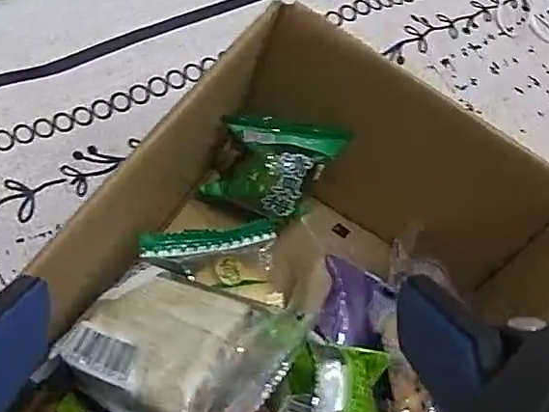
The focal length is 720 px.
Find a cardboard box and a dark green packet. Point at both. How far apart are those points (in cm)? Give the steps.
Cardboard box: pixel (424, 168), depth ≈ 29.9 cm
Dark green packet: pixel (279, 164), depth ≈ 30.0 cm
Difference in the image plane ≈ 6.2 cm
Depth difference = 30.0 - 29.9 = 0.1 cm
Straight-line distance = √(difference in the image plane² + depth difference²) = √(6.2² + 0.1²) = 6.2 cm
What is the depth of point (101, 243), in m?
0.239
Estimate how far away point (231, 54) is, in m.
0.273
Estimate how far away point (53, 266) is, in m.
0.207
